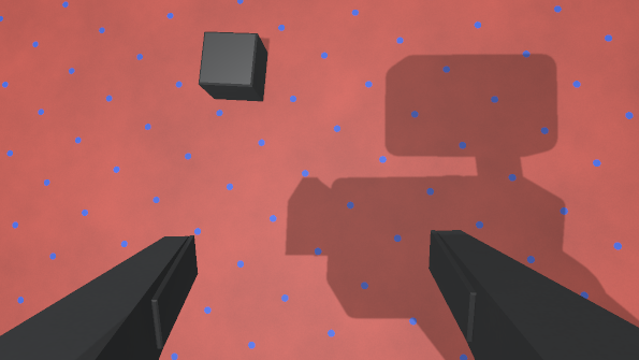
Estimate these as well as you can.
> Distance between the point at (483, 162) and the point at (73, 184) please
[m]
approximately 0.271 metres
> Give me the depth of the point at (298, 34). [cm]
approximately 32.6 centimetres
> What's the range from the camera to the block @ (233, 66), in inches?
approximately 11.5 inches
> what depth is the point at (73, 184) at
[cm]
approximately 32.8 centimetres
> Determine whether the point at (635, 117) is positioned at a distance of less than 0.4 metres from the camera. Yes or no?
yes
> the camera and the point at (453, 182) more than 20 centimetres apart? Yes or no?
yes
